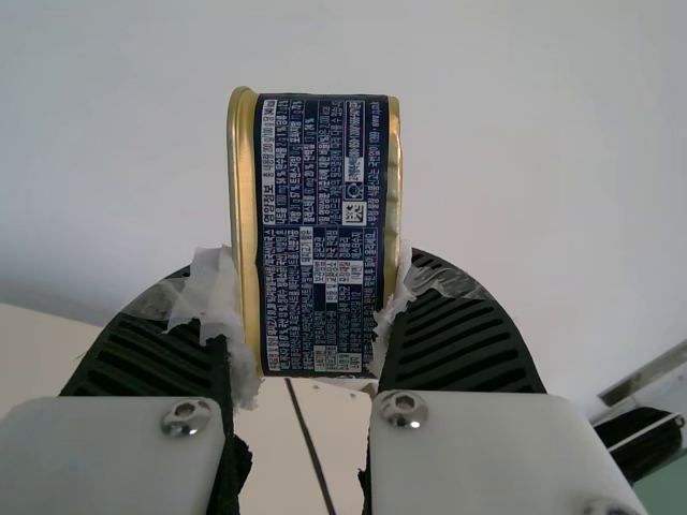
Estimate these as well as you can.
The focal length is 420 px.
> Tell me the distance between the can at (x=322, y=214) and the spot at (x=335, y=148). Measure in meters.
0.017
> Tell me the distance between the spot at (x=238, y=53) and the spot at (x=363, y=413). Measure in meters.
0.781
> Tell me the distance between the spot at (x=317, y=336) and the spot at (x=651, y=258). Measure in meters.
1.265
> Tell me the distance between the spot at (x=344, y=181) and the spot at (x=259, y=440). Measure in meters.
0.643
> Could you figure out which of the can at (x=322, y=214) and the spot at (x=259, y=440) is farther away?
spot at (x=259, y=440)
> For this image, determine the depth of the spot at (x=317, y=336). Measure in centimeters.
11.7
